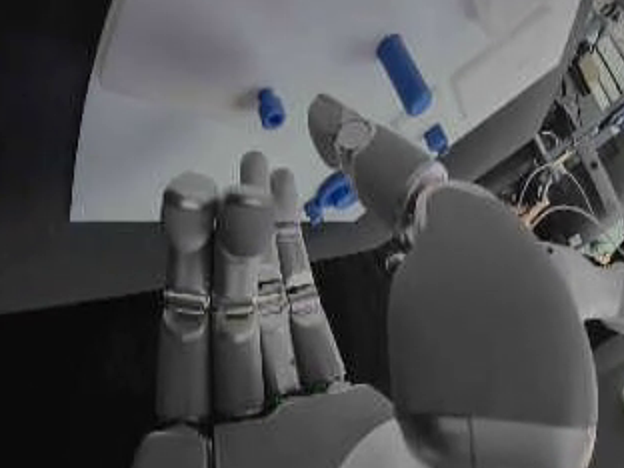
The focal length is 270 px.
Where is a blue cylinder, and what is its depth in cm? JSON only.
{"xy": [407, 79], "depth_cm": 13.2}
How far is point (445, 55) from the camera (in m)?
0.188
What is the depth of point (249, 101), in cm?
13.3
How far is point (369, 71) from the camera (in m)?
0.169
